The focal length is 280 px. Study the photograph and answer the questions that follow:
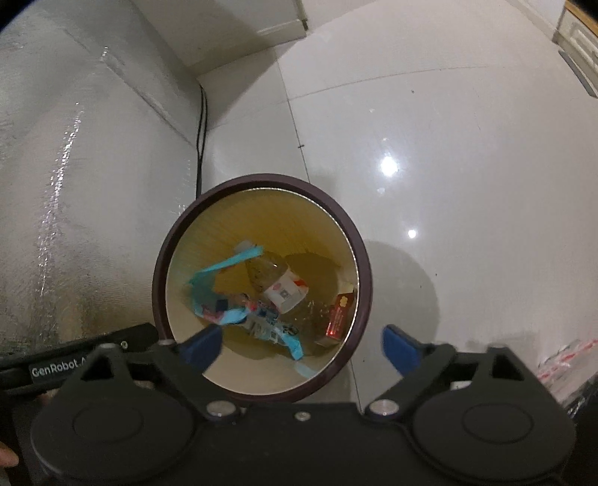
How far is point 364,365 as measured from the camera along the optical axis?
0.466 m

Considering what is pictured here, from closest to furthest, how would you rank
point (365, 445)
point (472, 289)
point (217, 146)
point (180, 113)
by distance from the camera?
point (365, 445)
point (472, 289)
point (180, 113)
point (217, 146)

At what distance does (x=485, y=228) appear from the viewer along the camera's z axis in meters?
0.463

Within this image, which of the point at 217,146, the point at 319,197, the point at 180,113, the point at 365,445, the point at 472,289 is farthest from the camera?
the point at 217,146

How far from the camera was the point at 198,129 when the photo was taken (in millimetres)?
641

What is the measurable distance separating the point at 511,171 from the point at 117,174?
2.512 feet

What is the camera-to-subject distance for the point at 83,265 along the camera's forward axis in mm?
279

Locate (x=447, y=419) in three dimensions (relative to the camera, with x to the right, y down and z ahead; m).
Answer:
(0.032, 0.035, 0.049)

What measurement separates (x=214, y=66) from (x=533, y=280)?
1.063 metres

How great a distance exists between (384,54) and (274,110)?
367 millimetres

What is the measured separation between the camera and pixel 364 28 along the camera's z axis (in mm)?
653

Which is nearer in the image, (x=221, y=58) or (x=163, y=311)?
(x=163, y=311)

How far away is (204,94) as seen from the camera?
71.3cm

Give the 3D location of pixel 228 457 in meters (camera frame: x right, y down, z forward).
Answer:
(-0.014, 0.037, 0.041)

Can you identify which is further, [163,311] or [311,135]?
[311,135]

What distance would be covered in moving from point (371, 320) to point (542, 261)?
15.18 inches

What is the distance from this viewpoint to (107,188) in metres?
0.334

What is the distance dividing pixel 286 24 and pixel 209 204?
753 millimetres

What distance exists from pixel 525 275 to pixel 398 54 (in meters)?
0.662

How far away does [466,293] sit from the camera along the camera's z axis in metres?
0.448

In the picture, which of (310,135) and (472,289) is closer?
(472,289)

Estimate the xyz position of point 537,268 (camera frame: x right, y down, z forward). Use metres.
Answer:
(0.467, 0.019, 0.415)

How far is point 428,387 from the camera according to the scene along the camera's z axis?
6.5 centimetres
